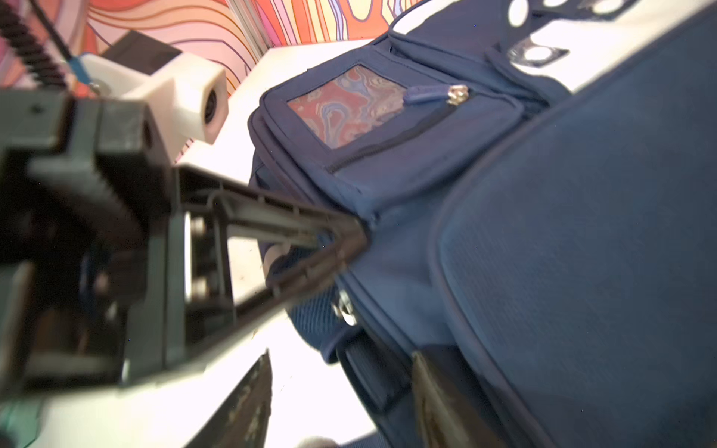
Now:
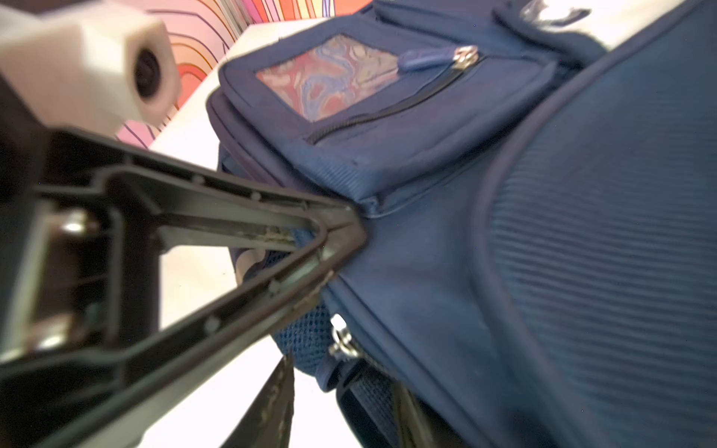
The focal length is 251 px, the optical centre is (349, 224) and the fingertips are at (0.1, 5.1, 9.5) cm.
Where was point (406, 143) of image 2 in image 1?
[398, 175]
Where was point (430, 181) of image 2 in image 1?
[415, 202]
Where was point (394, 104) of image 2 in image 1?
[397, 135]
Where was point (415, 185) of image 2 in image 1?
[404, 205]
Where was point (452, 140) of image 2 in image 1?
[429, 174]
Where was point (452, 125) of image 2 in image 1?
[431, 162]
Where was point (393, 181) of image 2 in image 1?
[386, 204]
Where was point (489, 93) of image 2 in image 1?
[468, 130]
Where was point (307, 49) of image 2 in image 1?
[330, 79]
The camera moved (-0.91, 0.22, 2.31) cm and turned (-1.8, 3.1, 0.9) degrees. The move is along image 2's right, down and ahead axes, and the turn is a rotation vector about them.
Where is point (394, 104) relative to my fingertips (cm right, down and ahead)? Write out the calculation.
In image 1: (397, 135)
Lens distortion: small
Without the rotation = (397, 135) rotated by (1.8, -3.1, -0.9) degrees = (382, 126)
Parallax in y = 126 - 104 = 22 px
Pixels from centre = 126 - 224 = -98 px
Depth = (focal length * move down - pixels from centre * move ahead) / parallax = (251 * 0.22 - (-98) * 2.31) / 22 = (55.22 - (-226.38)) / 22 = 281.6 / 22 = 12.8 cm
Right of the camera ~ 2.3 cm
Down from the camera ~ -5.7 cm
From the fingertips = (right, down, depth) - fingertips = (2.3, -5.7, 12.8) - (0.1, 5.1, 9.5) = (2.2, -10.8, 3.3) cm
Would the fingertips close on that exact spot? no
